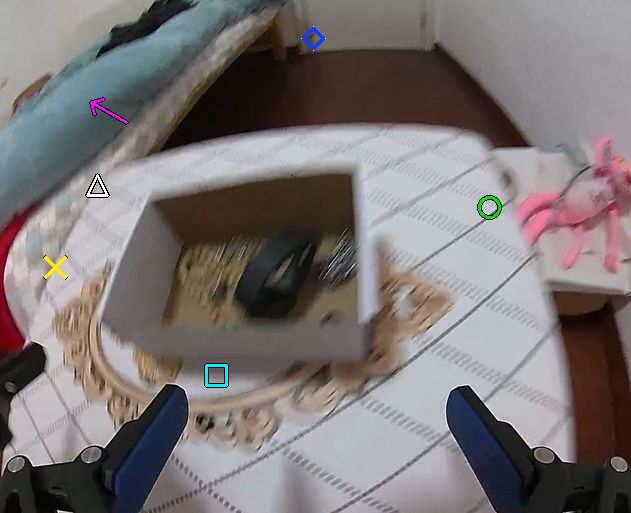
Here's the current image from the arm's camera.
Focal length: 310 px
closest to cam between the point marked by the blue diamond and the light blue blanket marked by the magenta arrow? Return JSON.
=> {"value": "light blue blanket marked by the magenta arrow"}
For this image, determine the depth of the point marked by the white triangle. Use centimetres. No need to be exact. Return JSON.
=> {"value_cm": 43}
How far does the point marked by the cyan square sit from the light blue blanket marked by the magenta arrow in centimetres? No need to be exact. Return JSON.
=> {"value_cm": 53}
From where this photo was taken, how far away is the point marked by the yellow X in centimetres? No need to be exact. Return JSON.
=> {"value_cm": 32}
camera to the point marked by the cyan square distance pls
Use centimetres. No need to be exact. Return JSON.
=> {"value_cm": 21}
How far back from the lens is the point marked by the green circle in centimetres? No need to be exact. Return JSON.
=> {"value_cm": 27}
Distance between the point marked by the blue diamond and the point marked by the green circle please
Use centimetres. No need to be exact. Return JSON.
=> {"value_cm": 215}
